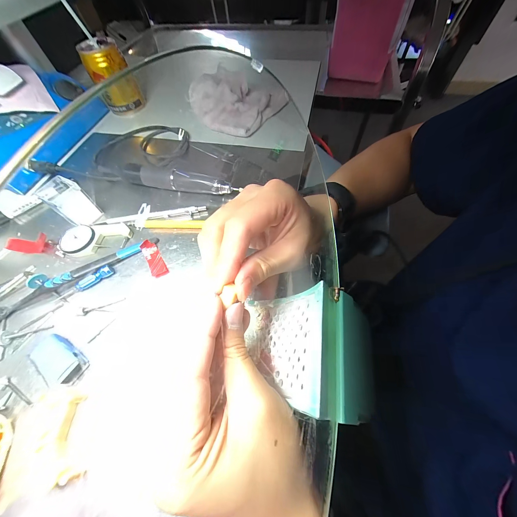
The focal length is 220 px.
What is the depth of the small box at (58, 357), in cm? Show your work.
Edge pixels: (40, 341), (75, 381)
Actual size across the line of sight: about 4.7 cm
Apparent size = sqrt((75 - 40)^2 + (381 - 341)^2) = 53 px
Distance from the camera = focal length * actual size / apparent size = 220 * 4.7 / 53 = 19.5 cm
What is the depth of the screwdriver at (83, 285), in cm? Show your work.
Edge pixels: (59, 299), (114, 267)
Actual size across the line of sight: about 6.6 cm
Apparent size = sqrt((114 - 59)^2 + (299 - 267)^2) = 64 px
Distance from the camera = focal length * actual size / apparent size = 220 * 6.6 / 64 = 22.7 cm
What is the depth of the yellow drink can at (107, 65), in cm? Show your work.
Edge pixels: (93, 38), (133, 111)
Actual size across the line of sight: about 13.9 cm
Apparent size = sqrt((133 - 93)^2 + (111 - 38)^2) = 83 px
Distance from the camera = focal length * actual size / apparent size = 220 * 13.9 / 83 = 36.8 cm
